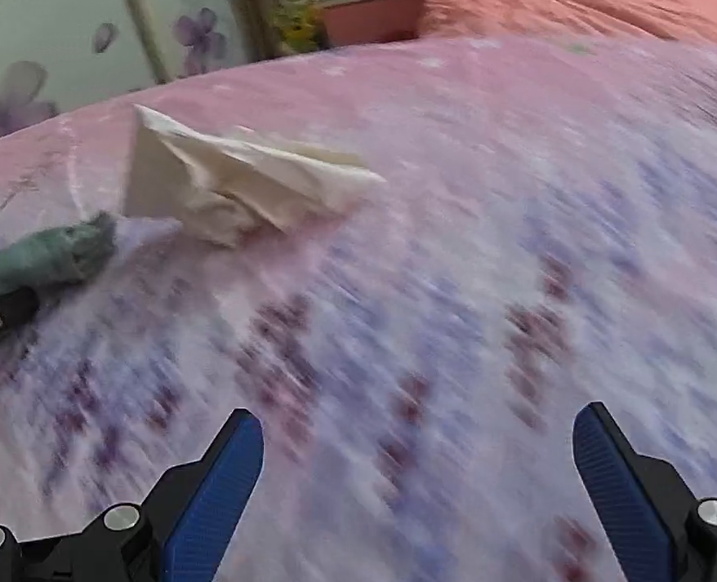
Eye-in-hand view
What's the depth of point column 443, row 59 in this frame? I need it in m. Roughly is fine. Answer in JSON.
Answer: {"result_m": 0.35}
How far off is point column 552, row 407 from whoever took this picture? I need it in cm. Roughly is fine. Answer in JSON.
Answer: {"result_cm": 14}
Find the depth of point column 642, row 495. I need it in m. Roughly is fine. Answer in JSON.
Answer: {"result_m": 0.07}
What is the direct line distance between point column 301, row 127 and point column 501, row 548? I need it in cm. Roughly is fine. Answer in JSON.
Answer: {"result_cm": 27}
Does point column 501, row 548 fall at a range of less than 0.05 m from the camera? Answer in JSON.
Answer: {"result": false}
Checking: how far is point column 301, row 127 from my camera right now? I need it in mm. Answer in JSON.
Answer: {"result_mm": 309}
